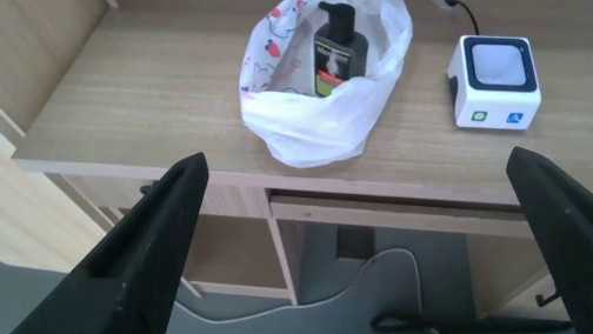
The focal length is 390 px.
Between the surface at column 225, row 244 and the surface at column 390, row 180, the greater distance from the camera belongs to the surface at column 225, row 244.
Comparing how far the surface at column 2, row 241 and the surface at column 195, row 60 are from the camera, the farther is the surface at column 2, row 241.
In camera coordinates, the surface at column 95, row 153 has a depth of 51.0 cm.
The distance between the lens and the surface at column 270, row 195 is 56.5 cm.
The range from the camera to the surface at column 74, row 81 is 59.1 cm.
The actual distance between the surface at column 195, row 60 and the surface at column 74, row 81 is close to 17.8 cm.
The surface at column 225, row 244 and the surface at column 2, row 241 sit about 55.8 cm from each other.
